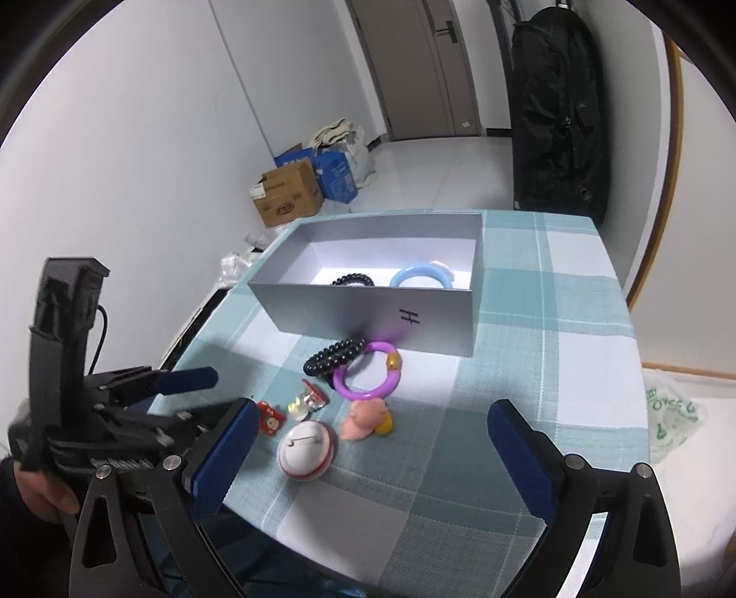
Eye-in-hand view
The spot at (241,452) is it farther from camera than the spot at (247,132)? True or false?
false
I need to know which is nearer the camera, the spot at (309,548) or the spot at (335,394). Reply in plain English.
Going with the spot at (309,548).
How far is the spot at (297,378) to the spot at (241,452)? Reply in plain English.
Looks like 13.7 cm.
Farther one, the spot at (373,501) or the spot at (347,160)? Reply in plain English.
The spot at (347,160) is further away.
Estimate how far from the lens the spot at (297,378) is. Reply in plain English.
It's roughly 22.1 cm from the lens.
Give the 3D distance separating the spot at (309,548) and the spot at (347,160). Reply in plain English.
I get 158.2 cm.
